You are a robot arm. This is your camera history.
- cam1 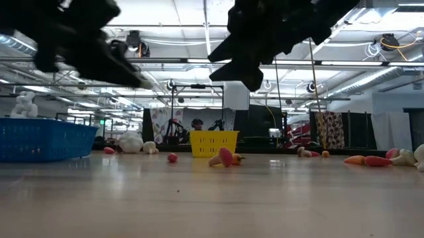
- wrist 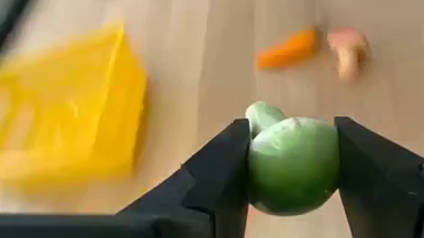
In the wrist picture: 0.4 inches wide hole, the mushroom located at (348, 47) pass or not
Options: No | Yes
No

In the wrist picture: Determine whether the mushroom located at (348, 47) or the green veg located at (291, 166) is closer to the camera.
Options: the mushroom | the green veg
the green veg

